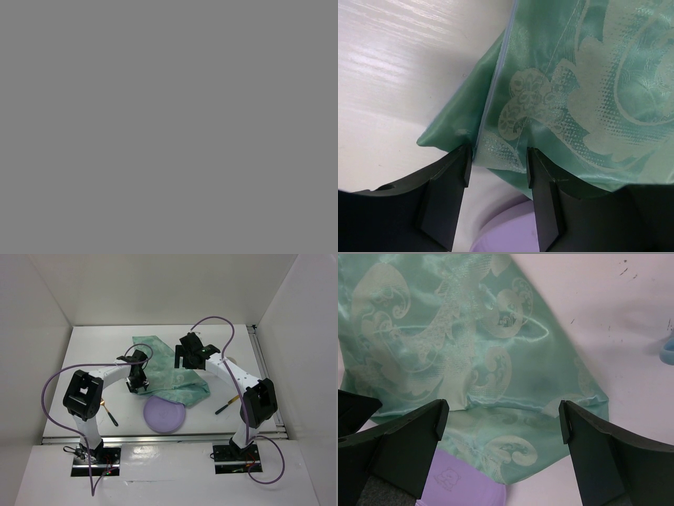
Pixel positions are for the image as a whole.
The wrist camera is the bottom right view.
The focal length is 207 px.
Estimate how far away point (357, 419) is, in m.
0.256
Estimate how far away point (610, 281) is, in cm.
24.8
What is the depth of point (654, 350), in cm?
25.9
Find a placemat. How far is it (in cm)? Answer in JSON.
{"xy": [443, 333], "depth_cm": 27.8}
